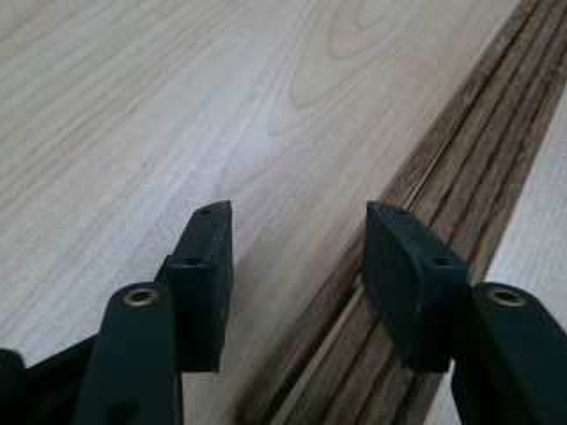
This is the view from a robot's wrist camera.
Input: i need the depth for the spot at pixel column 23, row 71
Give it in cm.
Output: 13.8
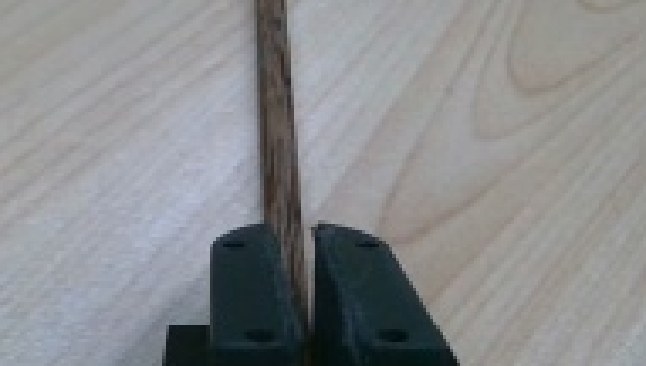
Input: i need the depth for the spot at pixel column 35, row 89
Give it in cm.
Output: 13.2
